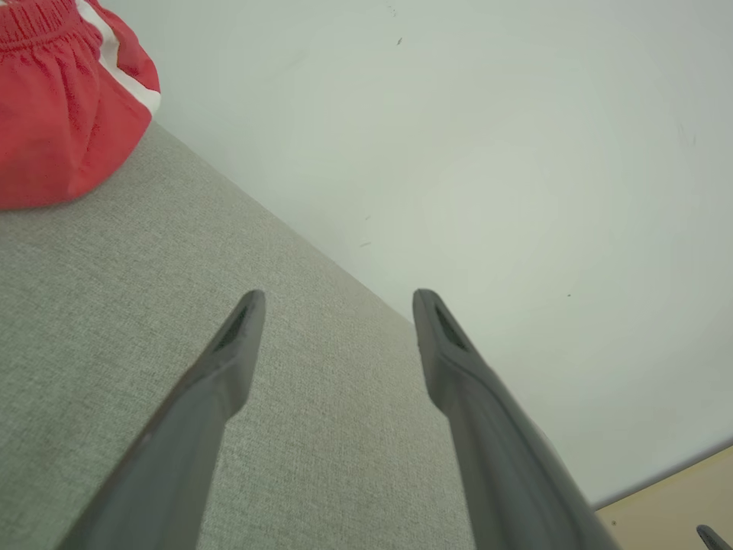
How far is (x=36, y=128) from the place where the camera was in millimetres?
142

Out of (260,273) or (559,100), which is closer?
(260,273)

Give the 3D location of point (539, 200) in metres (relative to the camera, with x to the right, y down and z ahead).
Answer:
(0.276, -0.120, 0.622)

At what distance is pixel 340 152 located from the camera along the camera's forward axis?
0.536 meters

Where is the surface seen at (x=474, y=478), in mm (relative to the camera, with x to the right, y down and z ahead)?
(19, 35, 67)

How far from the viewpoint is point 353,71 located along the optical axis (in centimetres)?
48.3

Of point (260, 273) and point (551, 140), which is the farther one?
point (551, 140)

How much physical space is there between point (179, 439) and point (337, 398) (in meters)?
0.202

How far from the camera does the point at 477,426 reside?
7.0cm

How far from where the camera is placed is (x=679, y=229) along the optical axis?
690 millimetres

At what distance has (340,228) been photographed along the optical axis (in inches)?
23.61

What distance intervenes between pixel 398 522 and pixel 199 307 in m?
0.176

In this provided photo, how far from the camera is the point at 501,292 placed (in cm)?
70.9

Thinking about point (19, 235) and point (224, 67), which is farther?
point (224, 67)

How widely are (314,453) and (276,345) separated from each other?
69 millimetres

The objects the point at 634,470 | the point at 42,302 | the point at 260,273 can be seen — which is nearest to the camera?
the point at 42,302

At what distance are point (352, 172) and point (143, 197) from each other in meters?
0.355

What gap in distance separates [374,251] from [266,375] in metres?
0.429

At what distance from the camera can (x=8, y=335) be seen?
13.1 cm

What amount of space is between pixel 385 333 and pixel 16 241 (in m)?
0.313

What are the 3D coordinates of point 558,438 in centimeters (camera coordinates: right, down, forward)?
(47.0, 40.1, 96.4)

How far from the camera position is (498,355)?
0.793 meters

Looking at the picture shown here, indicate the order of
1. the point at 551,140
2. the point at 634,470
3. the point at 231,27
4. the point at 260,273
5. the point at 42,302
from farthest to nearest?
1. the point at 634,470
2. the point at 551,140
3. the point at 231,27
4. the point at 260,273
5. the point at 42,302
